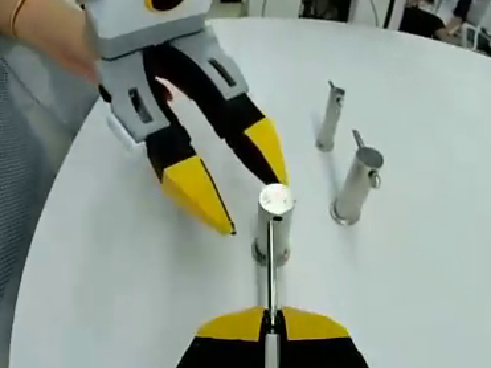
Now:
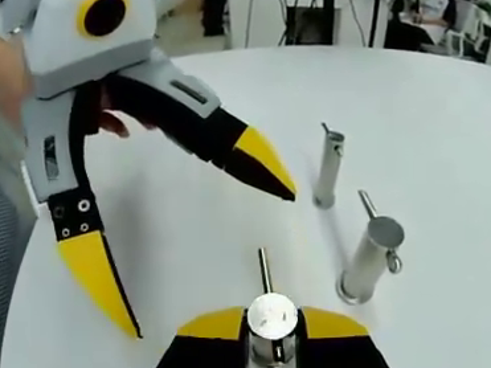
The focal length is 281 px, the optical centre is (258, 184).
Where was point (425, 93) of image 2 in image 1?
[426, 73]
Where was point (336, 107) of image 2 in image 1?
[345, 77]
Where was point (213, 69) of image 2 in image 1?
[233, 37]
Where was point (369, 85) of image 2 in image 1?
[375, 60]
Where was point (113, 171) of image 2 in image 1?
hidden
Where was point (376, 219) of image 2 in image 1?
[363, 148]
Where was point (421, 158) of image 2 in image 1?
[413, 124]
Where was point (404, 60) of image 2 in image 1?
[412, 43]
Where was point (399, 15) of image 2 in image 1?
[417, 2]
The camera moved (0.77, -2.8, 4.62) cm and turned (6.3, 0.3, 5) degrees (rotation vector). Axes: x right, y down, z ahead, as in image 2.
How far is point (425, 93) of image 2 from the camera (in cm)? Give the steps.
Match in image 1: (426, 73)
Lens distortion: too large to triangulate
Depth ≈ 37.5 cm
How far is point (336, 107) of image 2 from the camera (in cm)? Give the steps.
Match in image 1: (345, 77)
Lens distortion: too large to triangulate
Depth ≈ 33.2 cm
